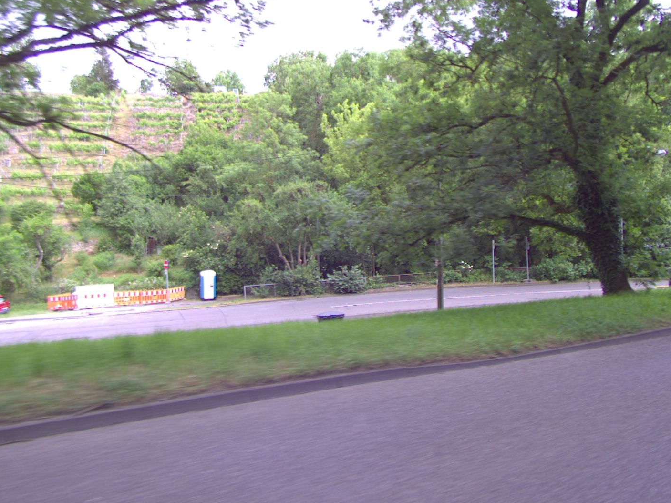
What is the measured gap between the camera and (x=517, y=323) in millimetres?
7968

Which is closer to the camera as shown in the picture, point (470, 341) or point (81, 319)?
point (470, 341)

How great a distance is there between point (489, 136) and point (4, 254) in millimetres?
34510

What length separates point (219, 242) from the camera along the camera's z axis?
38261 mm

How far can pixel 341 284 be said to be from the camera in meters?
31.0

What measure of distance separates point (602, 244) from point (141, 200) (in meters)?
44.7

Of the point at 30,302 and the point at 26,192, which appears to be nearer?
the point at 30,302

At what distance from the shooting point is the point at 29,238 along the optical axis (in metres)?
35.7

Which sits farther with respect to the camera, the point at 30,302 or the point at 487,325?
the point at 30,302

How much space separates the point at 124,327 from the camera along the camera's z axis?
22571mm

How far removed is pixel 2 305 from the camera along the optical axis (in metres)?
30.2

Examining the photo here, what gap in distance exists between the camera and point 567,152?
11557 millimetres

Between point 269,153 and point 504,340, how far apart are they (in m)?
30.9

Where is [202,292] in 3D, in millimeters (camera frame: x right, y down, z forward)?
(-10523, 3160, 36497)

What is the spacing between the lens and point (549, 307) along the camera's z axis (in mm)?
9283

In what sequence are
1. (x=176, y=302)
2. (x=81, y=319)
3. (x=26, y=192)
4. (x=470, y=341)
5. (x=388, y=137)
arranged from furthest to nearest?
(x=26, y=192) > (x=176, y=302) > (x=81, y=319) > (x=388, y=137) > (x=470, y=341)

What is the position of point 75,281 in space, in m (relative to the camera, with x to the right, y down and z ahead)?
(-19.75, 2.17, 34.24)

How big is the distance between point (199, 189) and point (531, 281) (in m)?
36.5

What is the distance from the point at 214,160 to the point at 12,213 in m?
20.3

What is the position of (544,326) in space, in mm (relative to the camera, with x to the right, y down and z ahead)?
(3465, 1209, 8158)

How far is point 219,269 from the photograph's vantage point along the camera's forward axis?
37.5 meters

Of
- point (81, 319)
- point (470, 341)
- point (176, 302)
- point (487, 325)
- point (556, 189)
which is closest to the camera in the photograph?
point (470, 341)

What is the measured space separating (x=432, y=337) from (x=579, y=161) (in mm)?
9151
